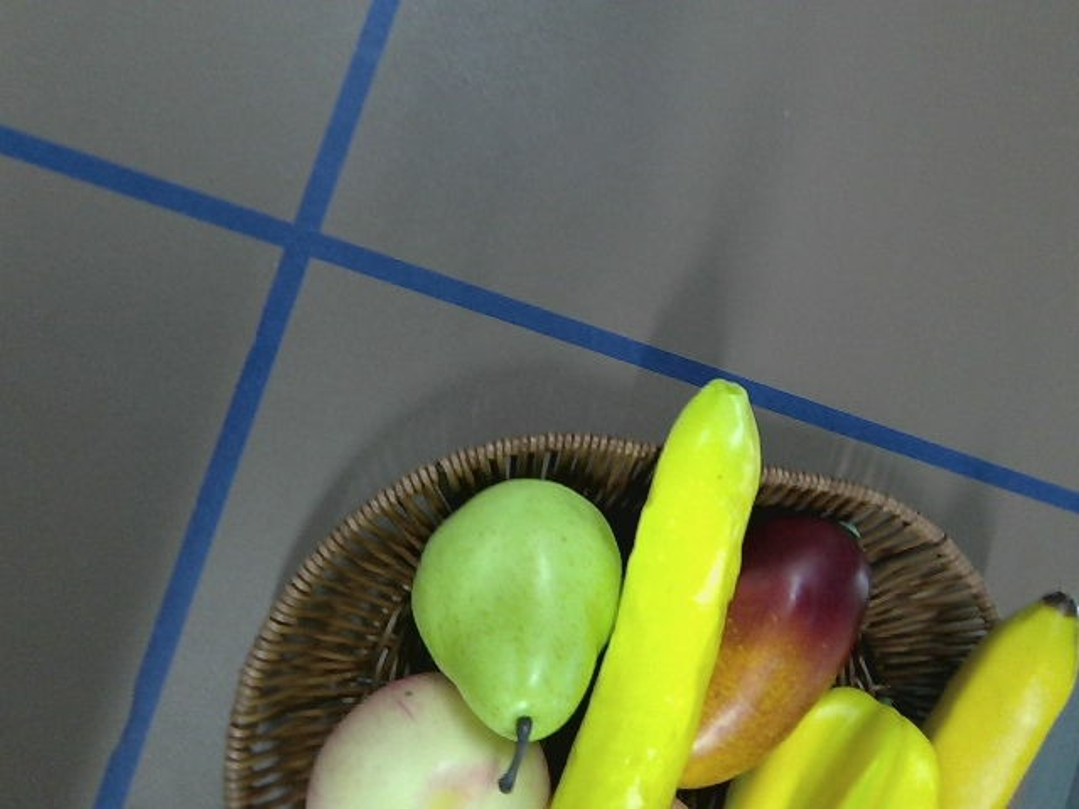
Where along the depth axis is the red-orange fruit, counting from the camera? Roughly is fine.
28 cm.
How wide must the gripper open to fit around the green pear near (518, 577)? Roughly is fine.
7 cm wide.
The red-orange fruit near (796, 610) and the green pear near (518, 577): distance? Roughly is fine.
Around 11 cm.
What depth does the camera see the brown woven wicker basket at? Roughly is fine.
Approximately 29 cm.
